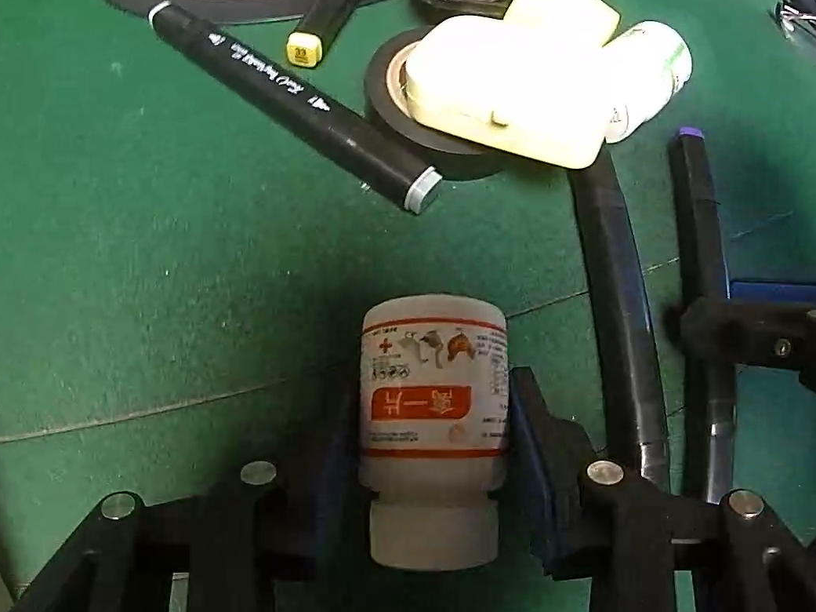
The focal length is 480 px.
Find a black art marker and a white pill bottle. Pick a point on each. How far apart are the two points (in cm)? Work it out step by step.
Black art marker: at (299, 107), depth ≈ 14.7 cm
White pill bottle: at (434, 351), depth ≈ 9.6 cm
Gap across the image ≈ 8.0 cm
Depth gap = 14.7 - 9.6 = 5.1 cm
Distance = sqrt(gap across the image^2 + depth gap^2) = sqrt(8.0^2 + 5.1^2) = 9.5 cm
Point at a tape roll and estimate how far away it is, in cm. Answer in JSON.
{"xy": [460, 159], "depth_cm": 14.7}
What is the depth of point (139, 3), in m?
0.176
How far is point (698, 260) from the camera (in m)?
0.150
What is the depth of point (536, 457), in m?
0.082
